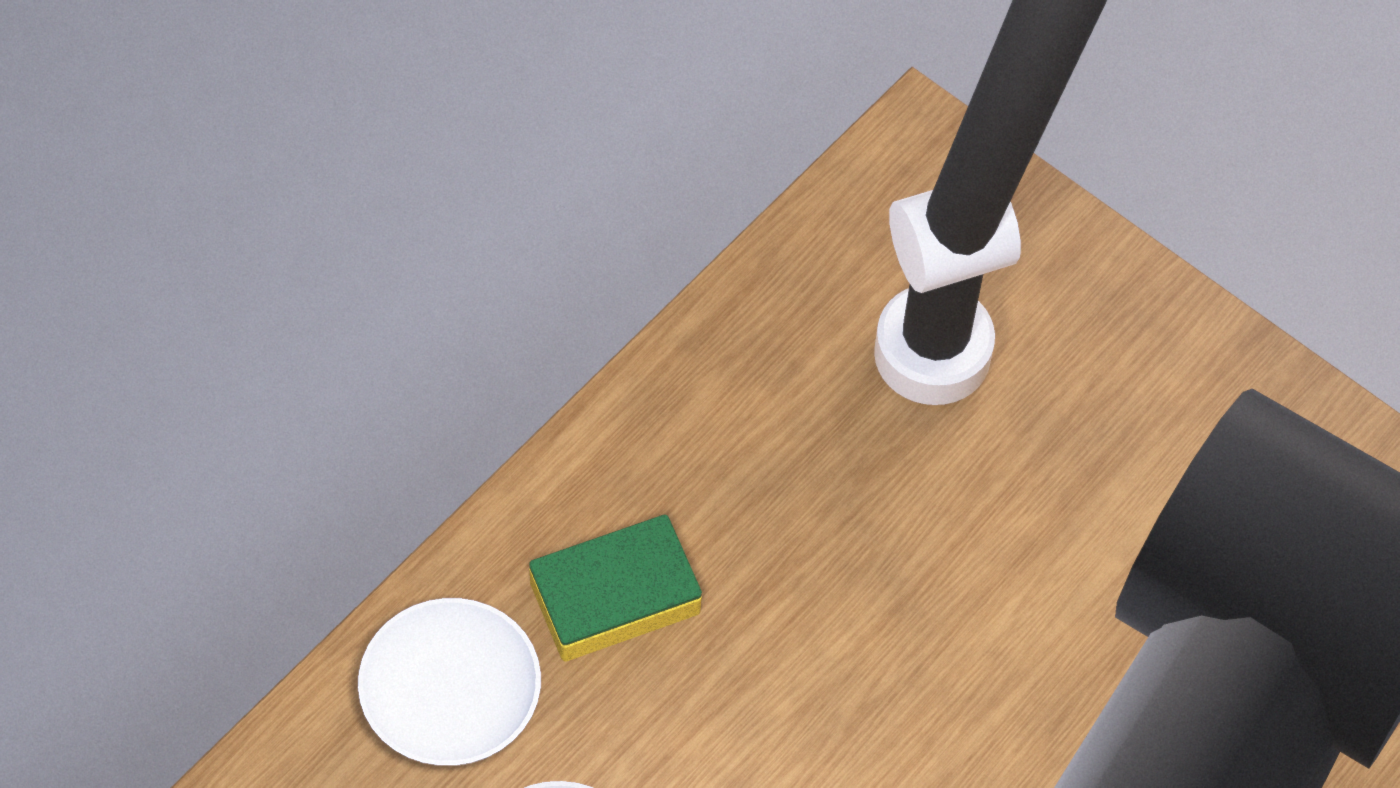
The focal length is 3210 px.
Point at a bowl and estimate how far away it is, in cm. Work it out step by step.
Pixel: (449, 682)
Edges: (387, 743), (511, 619)
Size in pixels = √((511 − 387)² + (743 − 619)²) = 175 px
Real size ≈ 11.1 cm
Depth = focal length × real size ÷ size in pixels = 3210 × 11.1 ÷ 175 = 203.6 cm
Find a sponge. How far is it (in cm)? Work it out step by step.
Pixel: (615, 587)
Edges: (542, 613), (688, 561)
Size in pixels = √((688 − 542)² + (613 − 561)²) = 155 px
Real size ≈ 10.0 cm
Depth = focal length × real size ÷ size in pixels = 3210 × 10.0 ÷ 155 = 207.1 cm
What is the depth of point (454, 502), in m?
2.885
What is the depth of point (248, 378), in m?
2.941
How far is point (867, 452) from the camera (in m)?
2.138
